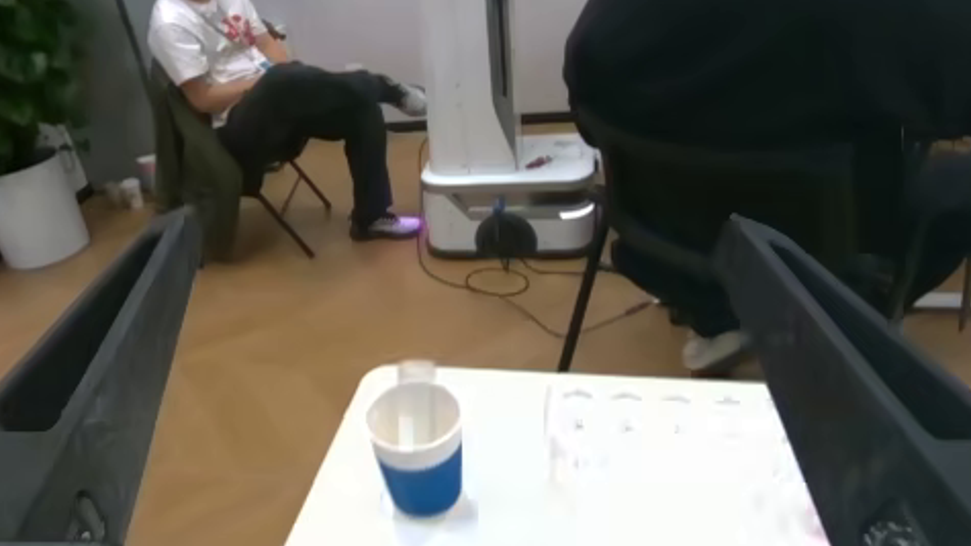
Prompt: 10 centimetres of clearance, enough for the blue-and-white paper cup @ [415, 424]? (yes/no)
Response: yes

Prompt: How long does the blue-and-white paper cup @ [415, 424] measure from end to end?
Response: roughly 10.1 centimetres

